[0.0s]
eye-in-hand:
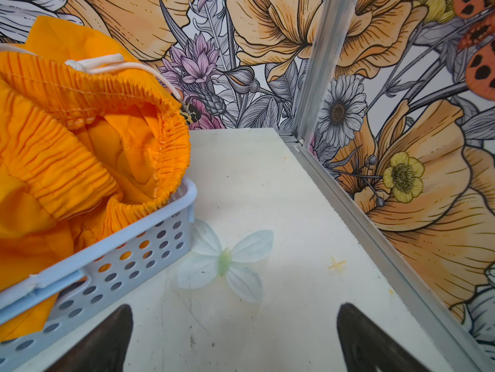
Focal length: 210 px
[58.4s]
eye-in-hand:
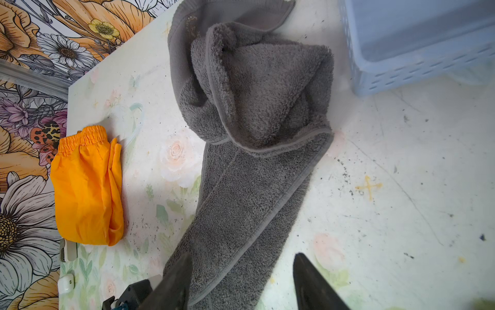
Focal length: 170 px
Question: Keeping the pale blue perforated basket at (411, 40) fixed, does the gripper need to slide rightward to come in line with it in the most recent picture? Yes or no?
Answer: yes

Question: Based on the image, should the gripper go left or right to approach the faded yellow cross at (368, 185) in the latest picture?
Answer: right

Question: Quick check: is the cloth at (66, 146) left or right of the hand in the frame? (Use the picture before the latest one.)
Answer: left

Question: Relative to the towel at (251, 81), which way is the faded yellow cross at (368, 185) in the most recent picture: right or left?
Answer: right

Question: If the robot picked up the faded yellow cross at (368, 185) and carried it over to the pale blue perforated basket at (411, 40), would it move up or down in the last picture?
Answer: up

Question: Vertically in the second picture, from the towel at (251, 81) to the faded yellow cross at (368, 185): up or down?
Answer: down

